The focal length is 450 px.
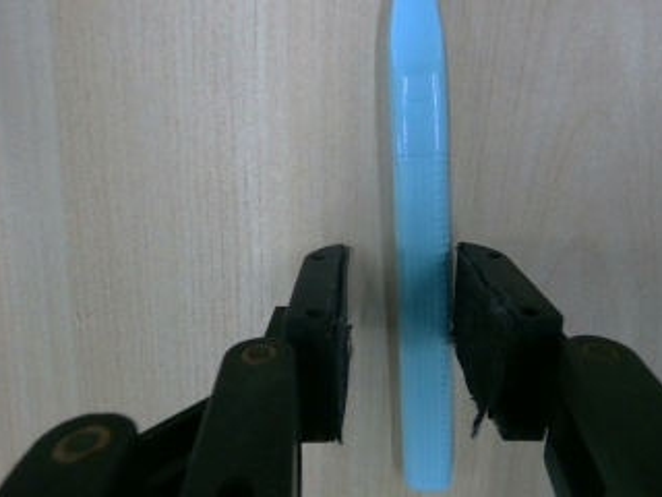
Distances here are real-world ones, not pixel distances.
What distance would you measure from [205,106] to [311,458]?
95mm

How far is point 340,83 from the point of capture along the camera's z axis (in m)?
0.10

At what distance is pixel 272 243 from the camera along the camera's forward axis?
0.371 ft

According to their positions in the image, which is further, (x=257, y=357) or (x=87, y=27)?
(x=87, y=27)

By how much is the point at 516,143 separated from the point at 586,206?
2.3cm

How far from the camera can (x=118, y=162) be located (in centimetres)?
11.3

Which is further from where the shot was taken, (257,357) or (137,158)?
(137,158)

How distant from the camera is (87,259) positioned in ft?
0.39

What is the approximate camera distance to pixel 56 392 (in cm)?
12.7

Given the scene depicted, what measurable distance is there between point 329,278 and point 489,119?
55 millimetres

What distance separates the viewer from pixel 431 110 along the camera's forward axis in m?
0.10

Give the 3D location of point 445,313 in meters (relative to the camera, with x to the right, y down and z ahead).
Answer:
(0.026, 0.015, 0.099)

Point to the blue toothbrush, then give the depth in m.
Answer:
[420, 257], 0.106 m

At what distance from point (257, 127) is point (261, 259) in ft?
0.10

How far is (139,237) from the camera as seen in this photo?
0.380ft

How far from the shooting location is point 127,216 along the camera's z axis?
0.378 ft

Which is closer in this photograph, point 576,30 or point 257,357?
point 257,357

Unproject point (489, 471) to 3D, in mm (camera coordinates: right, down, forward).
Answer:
(43, 61, 119)
